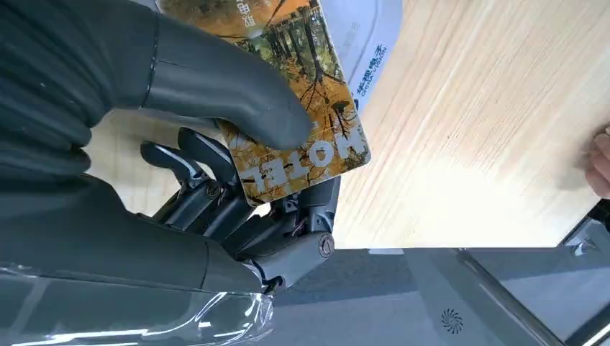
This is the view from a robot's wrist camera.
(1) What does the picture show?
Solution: A black robotic hand is gripping a card with an autumn tree design above a light wooden table.
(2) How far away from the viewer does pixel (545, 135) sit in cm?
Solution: 28.7 centimeters
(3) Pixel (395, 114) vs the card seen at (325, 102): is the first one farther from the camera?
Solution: Yep
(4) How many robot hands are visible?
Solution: One.
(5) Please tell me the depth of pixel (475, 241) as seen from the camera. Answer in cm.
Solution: 36.0 centimeters
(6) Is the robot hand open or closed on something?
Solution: It is closed on a card, pinching it with its thumb.
